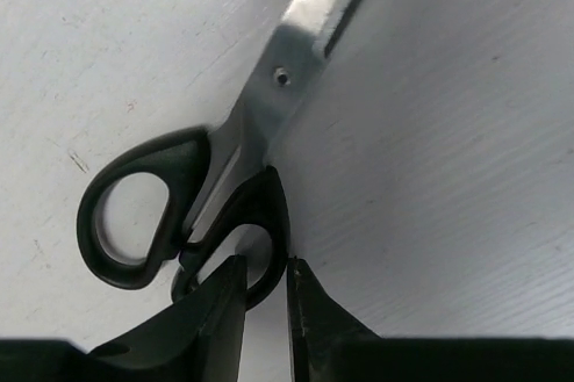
Q: In 3D, how far are the fingertips from the black-handled steel scissors located at (222, 182)?
A: 0.035 meters in a straight line.
